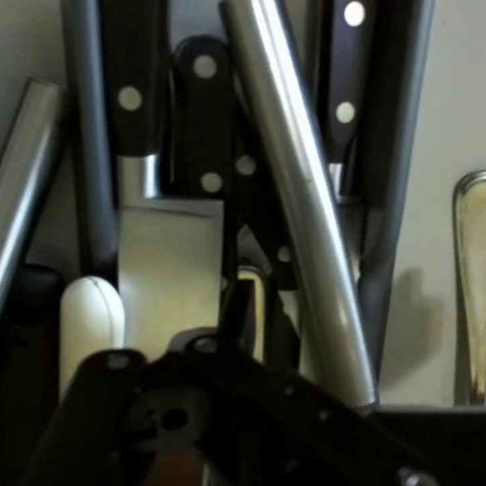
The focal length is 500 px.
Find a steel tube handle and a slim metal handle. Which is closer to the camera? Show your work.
Steel tube handle: at (306, 223), depth ≈ 18.3 cm
Slim metal handle: at (484, 230), depth ≈ 22.1 cm
Comparison: 18.3 < 22.1
Closer: steel tube handle
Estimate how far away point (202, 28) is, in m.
0.173
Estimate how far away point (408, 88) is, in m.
0.183
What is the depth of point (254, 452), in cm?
9.8
